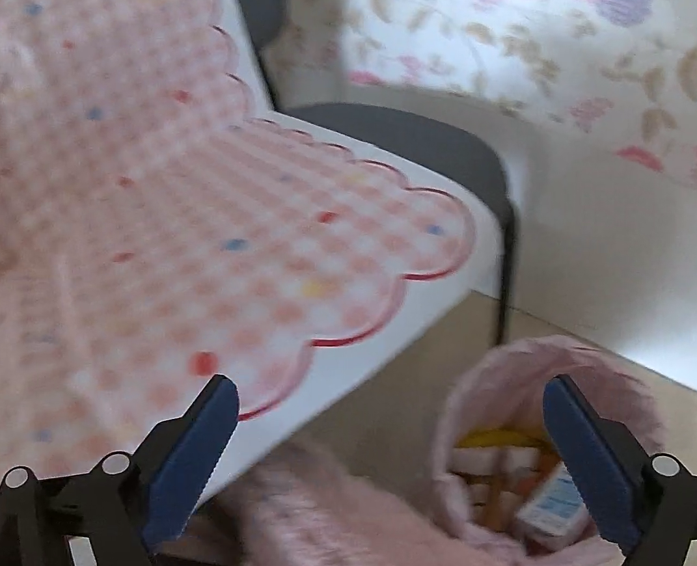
[request] What's the range from the camera to the spot at (196,83)?
[reply] Around 43.8 cm.
[request] in the picture how much farther away the spot at (560,143) is than the spot at (274,522)
[reply] Around 27.0 cm.
[request] Range to the spot at (326,380)?
[reply] Around 23.1 cm.
[request] What's the length of the vector from the spot at (196,83) to the spot at (293,426)?
[reply] Around 42.8 cm.
[request] Determine the distance from the spot at (326,380) to the spot at (384,86).
[reply] Around 61.4 cm.
[request] Say how far the spot at (679,222) is from the spot at (274,522).
[reply] Around 65.9 cm.
[request] Is the distance from the camera to the spot at (679,222) greater than the distance to the spot at (384,86)? (yes/no)
[reply] No.
[request] Let me know the depth of the spot at (293,426).
[reply] Around 22.3 cm.
